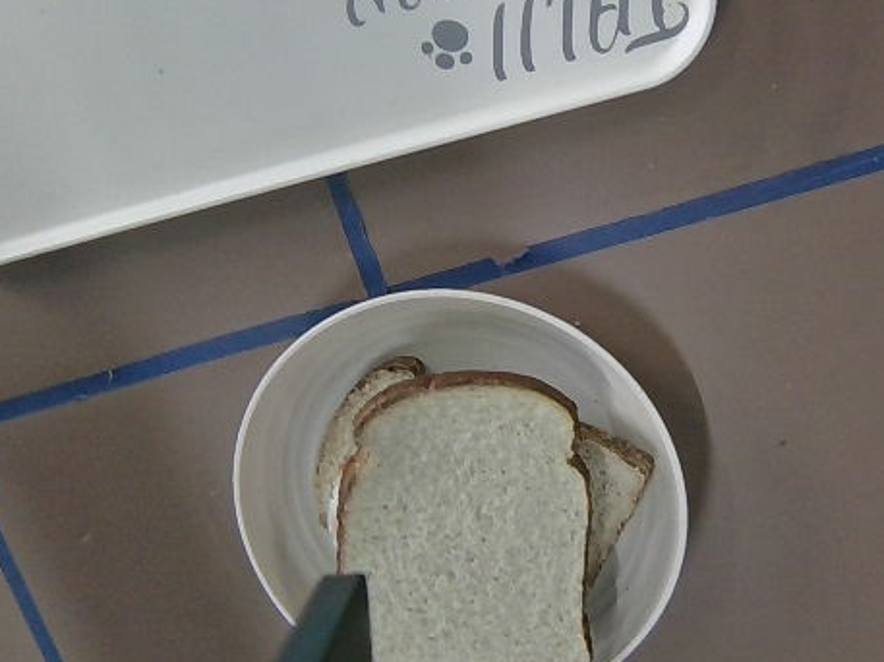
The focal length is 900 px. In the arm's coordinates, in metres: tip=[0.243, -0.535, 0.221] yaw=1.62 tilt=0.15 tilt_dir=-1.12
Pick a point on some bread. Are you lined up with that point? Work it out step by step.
Bread: pixel (469, 537)
Spot straight below the gripper: (671, 311)
Gap right in the picture ≈ -0.082 m
Gap up in the picture ≈ -0.088 m
Picture right, in the arm's axes = (cos(yaw), sin(yaw)) = (cos(1.62), sin(1.62)) = (-0.049, 0.999)
Picture up, in the arm's axes = (-sin(yaw), cos(yaw)) = (-0.999, -0.049)
Move = gap right × picture right + gap up × picture up = -0.082 × (-0.049, 0.999) + (-0.088) × (-0.999, -0.049) = (0.092, -0.078) m
Goal = tip + move = (0.243, -0.535) + (0.092, -0.078) = (0.335, -0.613) m
Length of the move = √(0.092² + (-0.078)²) = 0.121 m
Lined up (within 0.02 m)? 0.121 ≥ 0.02, so no
